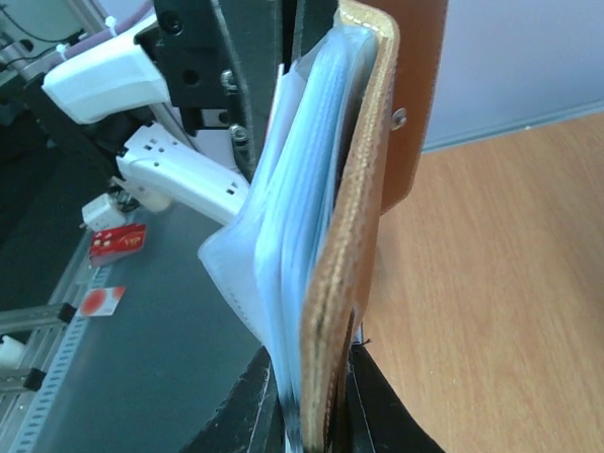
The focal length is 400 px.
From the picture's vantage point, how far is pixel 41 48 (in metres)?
0.693

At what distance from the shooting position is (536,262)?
0.461m

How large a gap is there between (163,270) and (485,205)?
520mm

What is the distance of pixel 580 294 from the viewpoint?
1.381ft

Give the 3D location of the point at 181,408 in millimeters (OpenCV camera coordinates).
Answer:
(-152, 232, 507)

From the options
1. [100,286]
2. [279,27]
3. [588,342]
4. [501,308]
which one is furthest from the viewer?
[100,286]

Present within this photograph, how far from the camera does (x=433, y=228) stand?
546 mm

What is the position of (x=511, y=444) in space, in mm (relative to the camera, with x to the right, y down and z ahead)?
(193, 201, 362)

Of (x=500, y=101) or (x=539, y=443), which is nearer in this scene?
(x=539, y=443)

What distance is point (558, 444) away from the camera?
0.349 metres

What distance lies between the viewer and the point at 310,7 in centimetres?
12.5

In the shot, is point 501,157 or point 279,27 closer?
point 279,27

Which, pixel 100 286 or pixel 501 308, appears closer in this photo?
pixel 501 308

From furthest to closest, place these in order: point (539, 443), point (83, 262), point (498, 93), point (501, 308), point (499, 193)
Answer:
point (83, 262), point (498, 93), point (499, 193), point (501, 308), point (539, 443)

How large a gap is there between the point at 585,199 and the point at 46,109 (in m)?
0.618

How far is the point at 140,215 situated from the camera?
2.684 feet

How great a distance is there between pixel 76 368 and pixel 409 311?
51.1cm

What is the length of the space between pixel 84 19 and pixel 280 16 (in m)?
0.603

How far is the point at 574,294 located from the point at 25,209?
11.441ft

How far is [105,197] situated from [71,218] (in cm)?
216.7

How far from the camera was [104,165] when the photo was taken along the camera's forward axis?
435 millimetres

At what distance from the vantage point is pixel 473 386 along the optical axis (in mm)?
403

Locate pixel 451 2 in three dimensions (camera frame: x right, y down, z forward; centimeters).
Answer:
(20.7, -31.1, 54.3)
